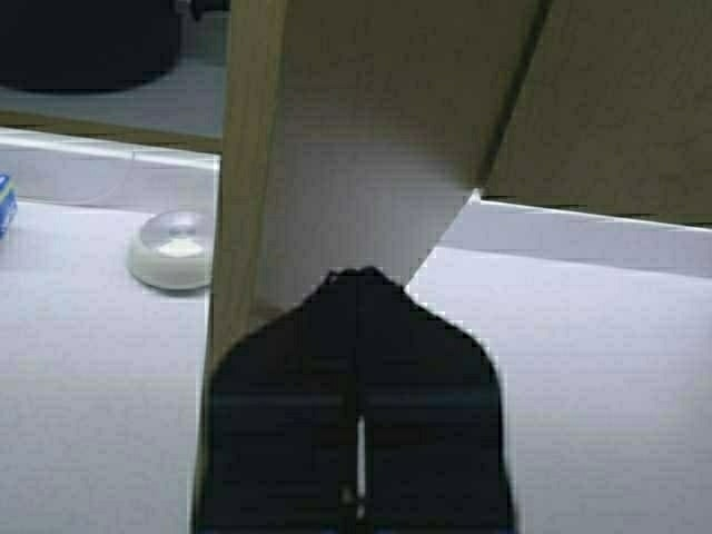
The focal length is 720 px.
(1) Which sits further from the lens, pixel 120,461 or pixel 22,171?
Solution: pixel 22,171
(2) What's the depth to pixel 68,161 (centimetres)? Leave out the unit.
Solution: 95.7
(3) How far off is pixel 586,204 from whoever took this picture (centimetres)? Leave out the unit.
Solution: 69.0
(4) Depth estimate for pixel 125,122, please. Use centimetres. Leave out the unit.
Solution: 61.8
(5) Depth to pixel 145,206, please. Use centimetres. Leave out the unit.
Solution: 101.1
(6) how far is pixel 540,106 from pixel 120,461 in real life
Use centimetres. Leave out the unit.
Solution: 54.7
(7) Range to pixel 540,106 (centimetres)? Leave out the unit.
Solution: 60.8
